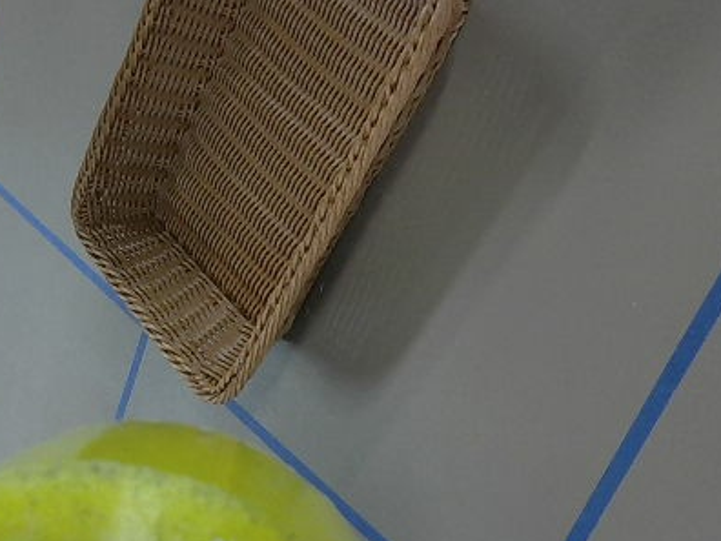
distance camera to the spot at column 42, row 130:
84 centimetres.
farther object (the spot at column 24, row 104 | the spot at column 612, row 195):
The spot at column 24, row 104.
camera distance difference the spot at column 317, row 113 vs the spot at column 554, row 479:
10 centimetres.
